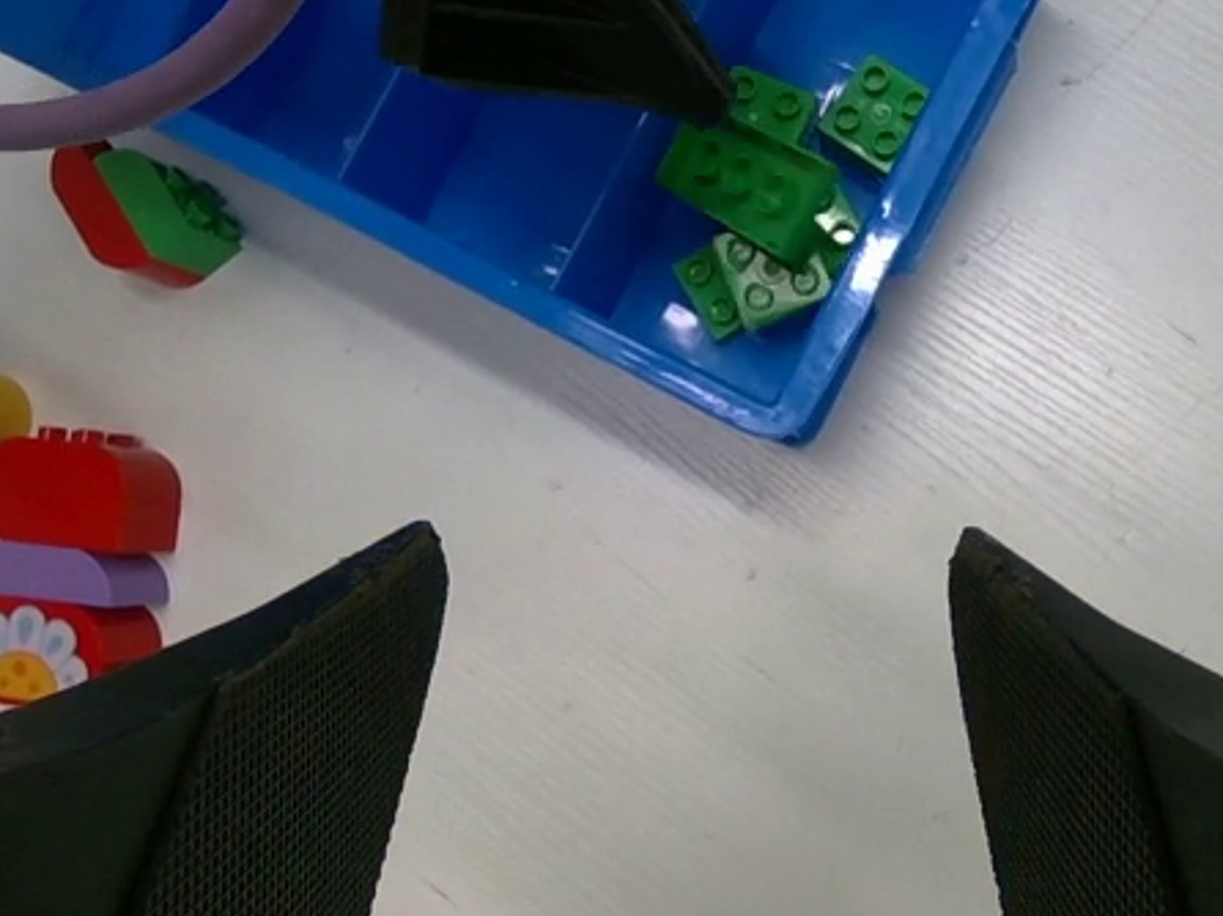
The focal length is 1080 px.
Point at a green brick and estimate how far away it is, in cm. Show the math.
Position in the image: (881, 102)
Edge pixels: (851, 152), (900, 73)
Span in pixels = sqrt((900 - 851)^2 + (152 - 73)^2) = 93 px
Actual span ≈ 3.2 cm
Depth = focal length * actual span / span in pixels = 1080 * 3.2 / 93 = 37.2 cm
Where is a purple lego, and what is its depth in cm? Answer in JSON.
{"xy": [15, 569], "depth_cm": 38.4}
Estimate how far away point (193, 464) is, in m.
0.412
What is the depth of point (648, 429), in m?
0.387
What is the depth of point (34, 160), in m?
0.437
